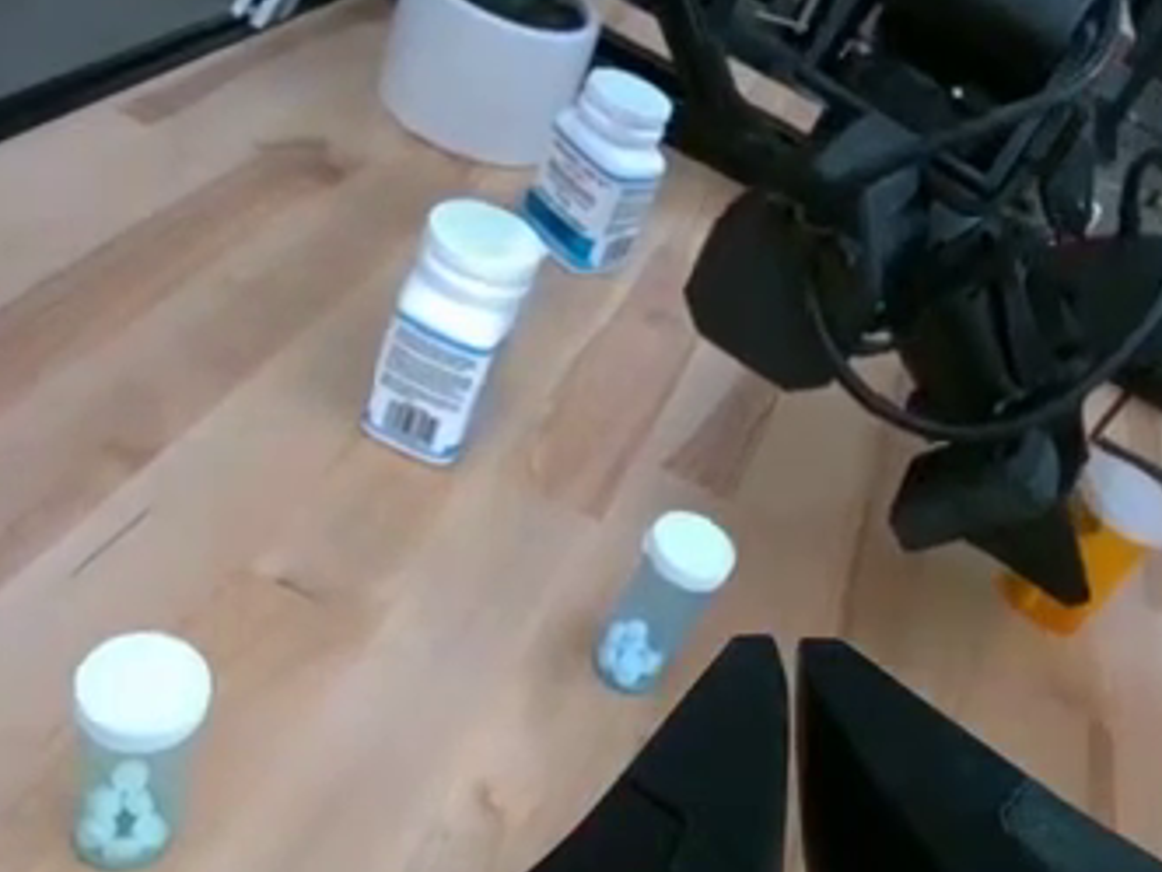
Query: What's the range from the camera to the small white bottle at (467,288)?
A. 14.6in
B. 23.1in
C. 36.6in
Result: A
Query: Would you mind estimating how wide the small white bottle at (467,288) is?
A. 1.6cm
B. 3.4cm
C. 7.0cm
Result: B
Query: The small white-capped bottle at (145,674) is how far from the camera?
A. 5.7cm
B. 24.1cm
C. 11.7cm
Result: B
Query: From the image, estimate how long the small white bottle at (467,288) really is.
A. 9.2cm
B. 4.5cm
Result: A
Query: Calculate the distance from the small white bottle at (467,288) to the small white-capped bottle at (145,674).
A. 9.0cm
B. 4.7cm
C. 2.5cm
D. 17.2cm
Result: D
